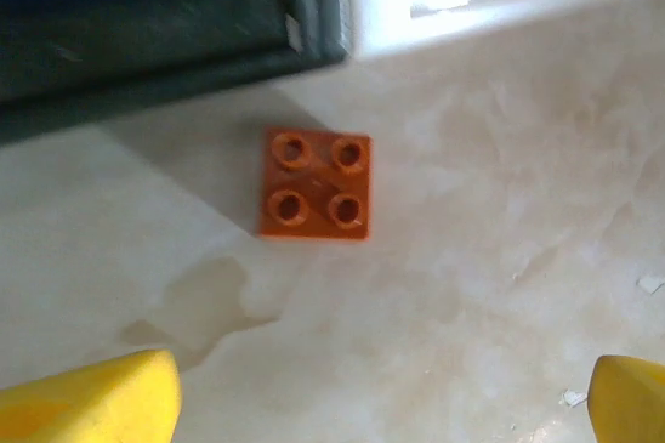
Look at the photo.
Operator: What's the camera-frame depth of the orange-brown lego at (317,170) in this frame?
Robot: About 13.6 cm.
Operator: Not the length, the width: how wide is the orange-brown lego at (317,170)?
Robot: 3.0 cm wide.
